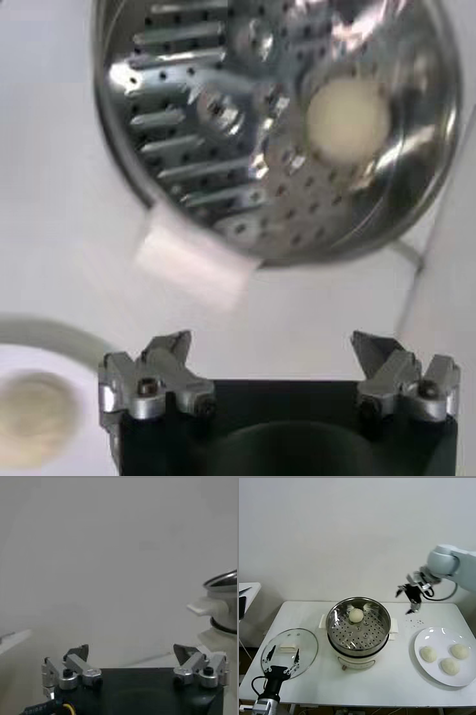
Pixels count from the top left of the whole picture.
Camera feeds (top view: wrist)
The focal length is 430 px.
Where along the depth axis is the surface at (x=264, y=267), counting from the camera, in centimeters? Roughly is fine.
31 cm

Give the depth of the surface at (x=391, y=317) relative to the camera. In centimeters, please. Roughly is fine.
56 cm

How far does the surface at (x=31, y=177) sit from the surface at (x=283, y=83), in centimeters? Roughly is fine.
28 cm

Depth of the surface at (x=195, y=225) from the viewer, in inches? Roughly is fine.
11 in

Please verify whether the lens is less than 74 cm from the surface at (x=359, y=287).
yes

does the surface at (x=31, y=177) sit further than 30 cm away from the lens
yes

